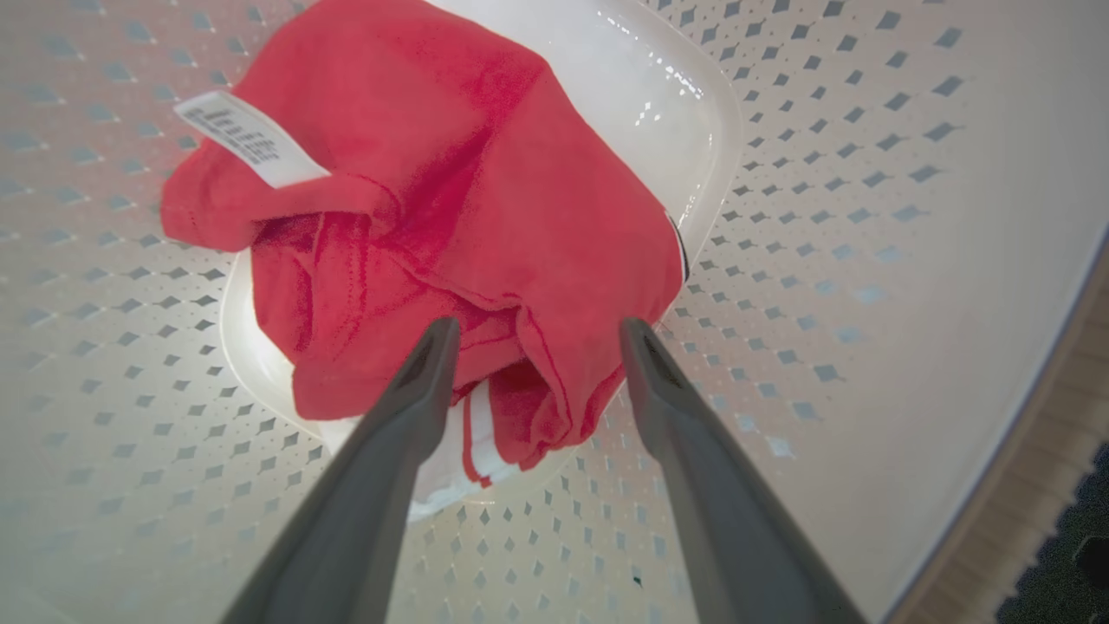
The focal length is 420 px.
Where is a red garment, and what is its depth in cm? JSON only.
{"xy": [479, 219], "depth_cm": 14.0}
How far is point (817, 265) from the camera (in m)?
0.134
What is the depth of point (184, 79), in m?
0.129
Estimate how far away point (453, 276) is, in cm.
13.6
